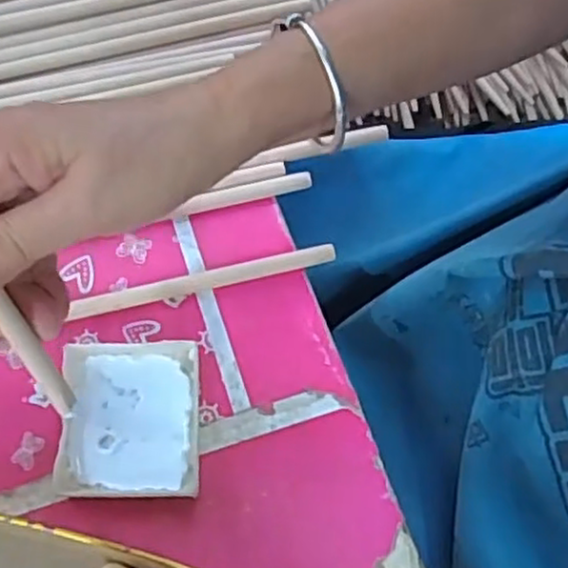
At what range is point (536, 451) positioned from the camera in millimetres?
370

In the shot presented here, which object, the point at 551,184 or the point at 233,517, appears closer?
the point at 233,517

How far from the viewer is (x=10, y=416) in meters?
0.369

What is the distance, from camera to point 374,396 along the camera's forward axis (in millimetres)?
447

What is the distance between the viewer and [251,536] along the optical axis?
356mm

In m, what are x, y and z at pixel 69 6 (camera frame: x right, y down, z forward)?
(-0.141, -0.183, 0.432)

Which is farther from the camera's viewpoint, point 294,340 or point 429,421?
point 429,421

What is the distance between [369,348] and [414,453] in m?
0.065

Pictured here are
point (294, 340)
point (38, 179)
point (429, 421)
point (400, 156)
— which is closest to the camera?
point (38, 179)

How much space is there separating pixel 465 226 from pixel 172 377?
0.678 ft

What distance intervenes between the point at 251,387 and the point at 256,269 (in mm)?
66

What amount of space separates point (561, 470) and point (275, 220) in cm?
19.2

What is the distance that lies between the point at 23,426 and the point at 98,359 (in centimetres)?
5.2

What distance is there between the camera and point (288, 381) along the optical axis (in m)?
0.385

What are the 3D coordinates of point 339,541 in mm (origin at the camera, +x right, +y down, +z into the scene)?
(25, 122, 359)

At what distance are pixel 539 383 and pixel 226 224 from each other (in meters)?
0.186

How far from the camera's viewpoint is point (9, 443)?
14.37 inches

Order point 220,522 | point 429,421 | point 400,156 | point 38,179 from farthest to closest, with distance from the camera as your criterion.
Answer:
1. point 400,156
2. point 429,421
3. point 220,522
4. point 38,179

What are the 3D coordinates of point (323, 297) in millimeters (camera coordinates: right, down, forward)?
(24, 7, 468)

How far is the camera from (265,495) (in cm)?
36.4

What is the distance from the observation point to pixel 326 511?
0.364 m

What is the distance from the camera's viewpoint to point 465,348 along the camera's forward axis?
0.430 m
